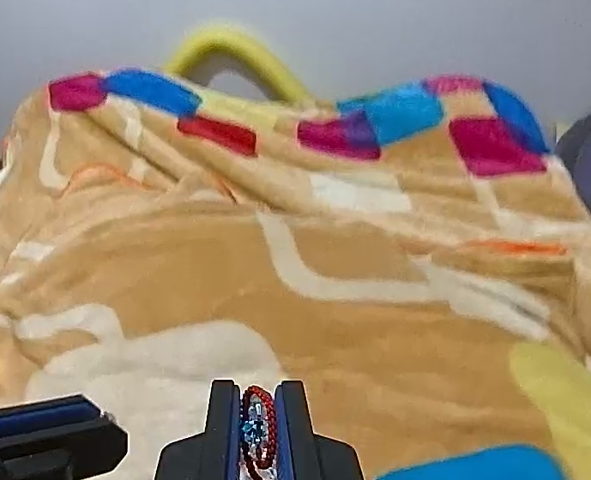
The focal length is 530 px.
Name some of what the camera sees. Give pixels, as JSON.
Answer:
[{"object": "red beaded bracelet", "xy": [260, 443]}]

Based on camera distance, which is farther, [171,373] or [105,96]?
[105,96]

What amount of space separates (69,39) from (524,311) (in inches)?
57.87

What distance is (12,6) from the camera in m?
1.339

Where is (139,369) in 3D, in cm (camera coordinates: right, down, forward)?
(-9.8, 8.2, 31.6)

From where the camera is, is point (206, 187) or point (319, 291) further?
point (206, 187)

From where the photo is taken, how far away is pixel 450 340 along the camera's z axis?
313 millimetres

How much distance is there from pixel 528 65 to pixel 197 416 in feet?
4.399

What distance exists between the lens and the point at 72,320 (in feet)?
1.149

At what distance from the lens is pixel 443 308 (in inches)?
13.53

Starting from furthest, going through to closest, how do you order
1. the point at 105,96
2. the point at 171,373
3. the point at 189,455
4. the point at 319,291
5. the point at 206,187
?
the point at 105,96
the point at 206,187
the point at 319,291
the point at 171,373
the point at 189,455

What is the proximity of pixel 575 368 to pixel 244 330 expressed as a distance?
213mm

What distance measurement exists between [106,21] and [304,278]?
130.7cm

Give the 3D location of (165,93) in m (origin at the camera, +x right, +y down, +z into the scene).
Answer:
(-0.188, -0.216, 0.742)

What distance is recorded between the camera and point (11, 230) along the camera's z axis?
1.850 ft

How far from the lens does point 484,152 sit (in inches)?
24.47

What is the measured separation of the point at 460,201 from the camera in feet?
1.889

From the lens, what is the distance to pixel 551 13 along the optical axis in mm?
1186
